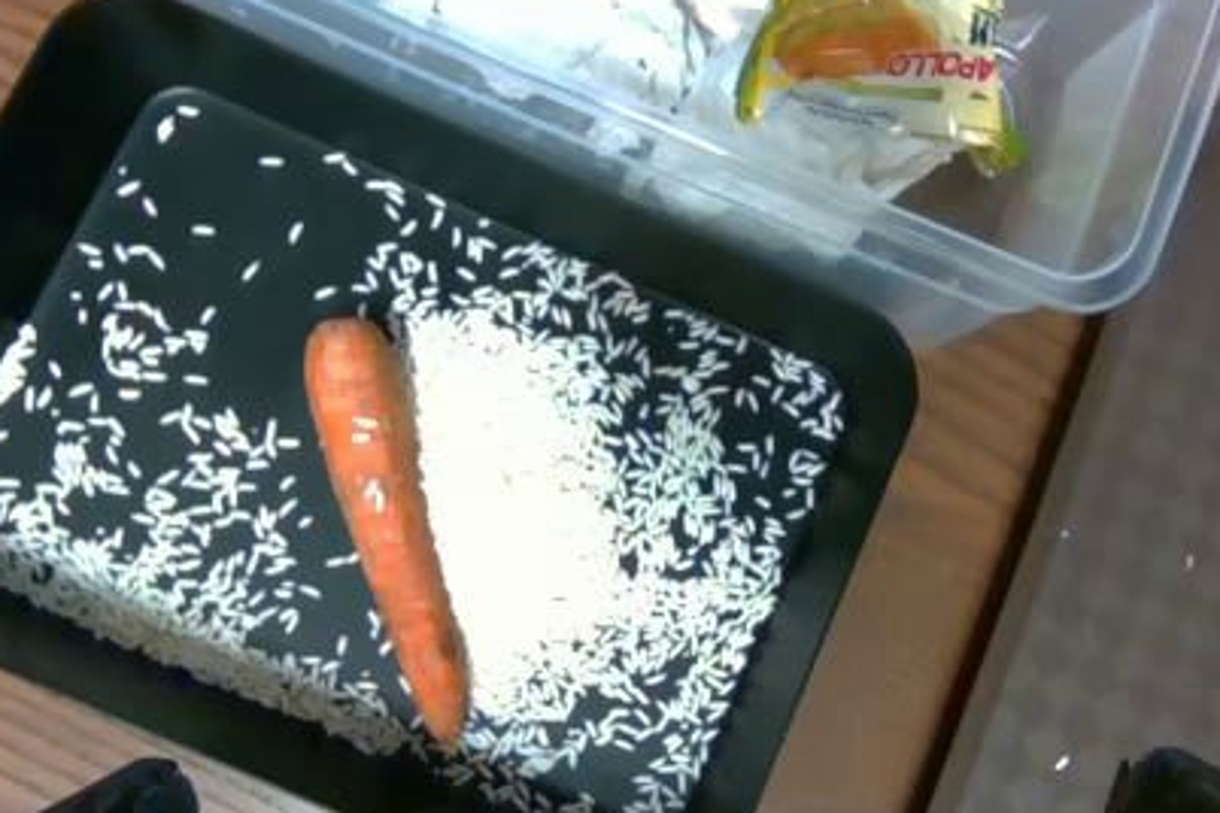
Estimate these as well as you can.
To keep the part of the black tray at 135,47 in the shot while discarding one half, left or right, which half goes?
right
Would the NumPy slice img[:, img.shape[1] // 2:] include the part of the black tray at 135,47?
no
